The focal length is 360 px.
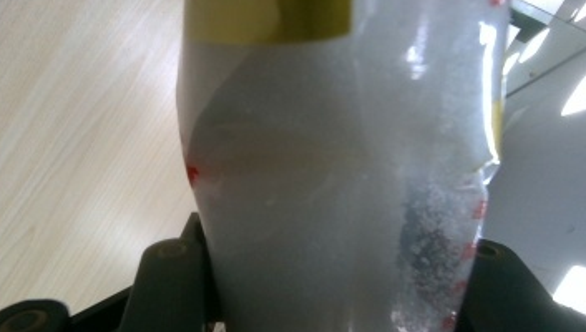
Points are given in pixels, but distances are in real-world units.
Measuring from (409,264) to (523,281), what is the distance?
0.90 inches

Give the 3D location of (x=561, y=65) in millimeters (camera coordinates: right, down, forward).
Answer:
(2344, -878, 3270)

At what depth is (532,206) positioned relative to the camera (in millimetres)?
2579

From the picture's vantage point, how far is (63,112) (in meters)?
0.186

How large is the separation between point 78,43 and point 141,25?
1.64 inches

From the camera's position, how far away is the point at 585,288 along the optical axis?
2.100 meters

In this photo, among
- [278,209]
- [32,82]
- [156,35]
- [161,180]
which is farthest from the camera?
[161,180]

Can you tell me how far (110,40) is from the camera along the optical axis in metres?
0.190

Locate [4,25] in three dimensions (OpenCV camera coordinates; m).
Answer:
(-0.116, -0.056, 0.138)

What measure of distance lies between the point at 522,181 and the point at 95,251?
3.070 m

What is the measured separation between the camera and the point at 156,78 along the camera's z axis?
0.241 metres

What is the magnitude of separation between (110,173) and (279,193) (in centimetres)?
23.0

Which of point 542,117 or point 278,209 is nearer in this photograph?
point 278,209

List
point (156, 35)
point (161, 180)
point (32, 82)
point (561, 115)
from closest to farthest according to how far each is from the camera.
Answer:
1. point (32, 82)
2. point (156, 35)
3. point (161, 180)
4. point (561, 115)

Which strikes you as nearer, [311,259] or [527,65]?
[311,259]

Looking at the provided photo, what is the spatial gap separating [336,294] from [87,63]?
0.602ft

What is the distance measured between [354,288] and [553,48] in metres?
4.197

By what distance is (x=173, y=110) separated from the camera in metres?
0.280

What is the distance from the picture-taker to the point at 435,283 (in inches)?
2.45

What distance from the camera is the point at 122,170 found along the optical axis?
0.864 ft

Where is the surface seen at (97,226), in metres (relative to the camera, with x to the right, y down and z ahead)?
(-0.153, 0.047, 0.273)

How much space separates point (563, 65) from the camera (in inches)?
128.14

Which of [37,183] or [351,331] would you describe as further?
[37,183]
